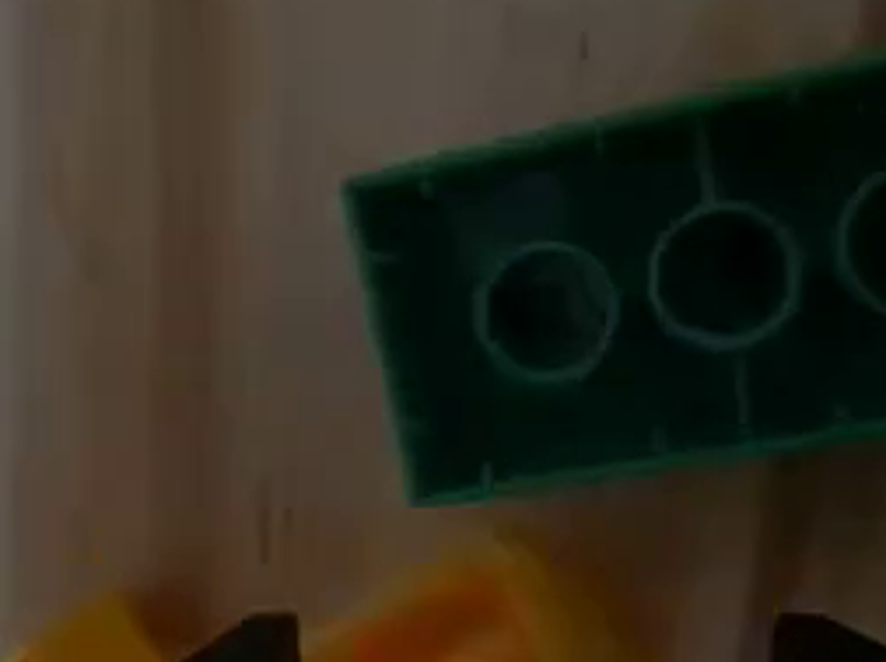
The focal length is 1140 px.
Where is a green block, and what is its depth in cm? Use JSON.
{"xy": [793, 260], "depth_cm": 9.7}
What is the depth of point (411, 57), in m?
0.123
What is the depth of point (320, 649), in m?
0.126
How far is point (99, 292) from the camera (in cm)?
13.8
